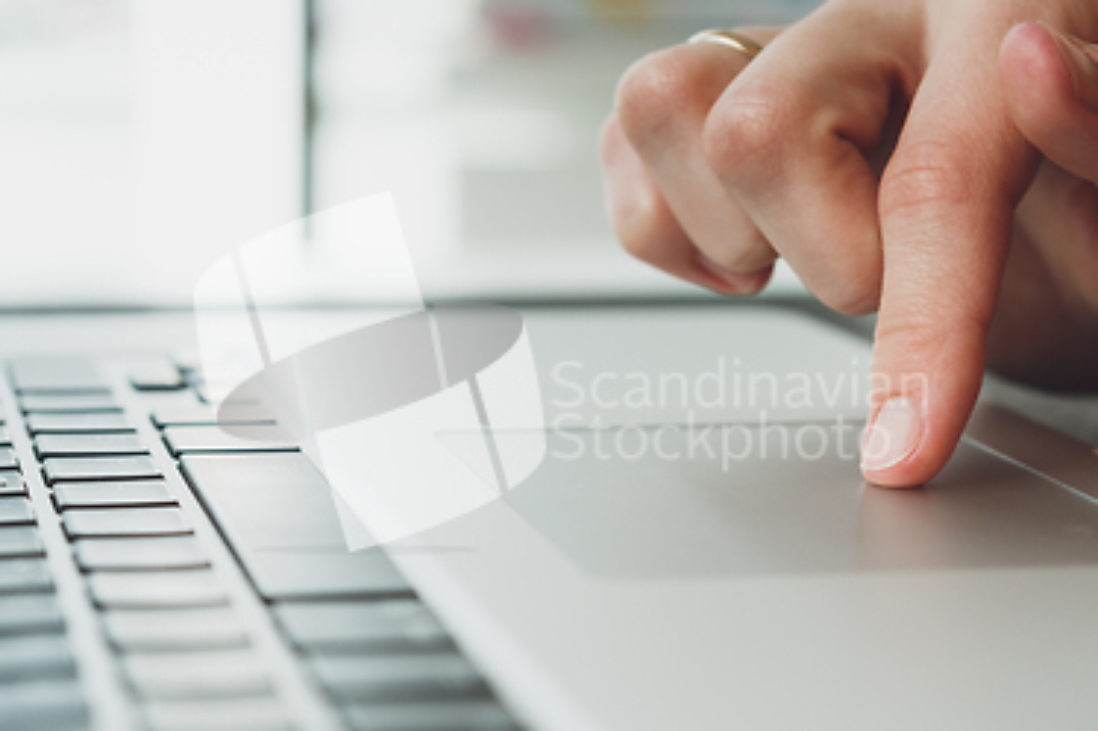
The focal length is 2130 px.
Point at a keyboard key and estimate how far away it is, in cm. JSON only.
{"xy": [286, 529], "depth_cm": 35.5}
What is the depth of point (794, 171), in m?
0.463
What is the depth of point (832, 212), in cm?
46.3
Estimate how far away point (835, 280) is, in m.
0.474
